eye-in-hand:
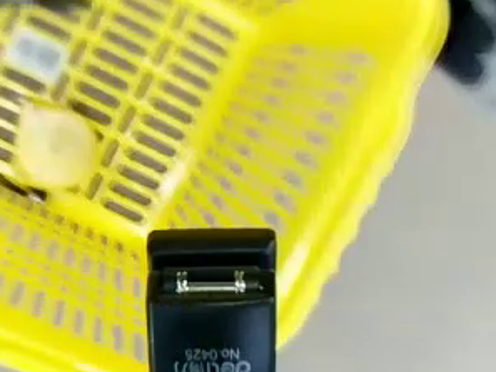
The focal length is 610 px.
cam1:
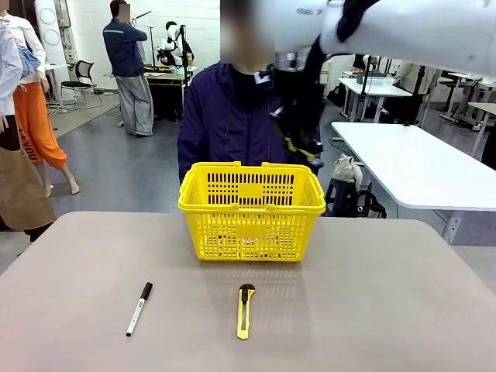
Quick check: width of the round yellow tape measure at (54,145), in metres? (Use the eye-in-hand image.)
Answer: 0.058 meters.
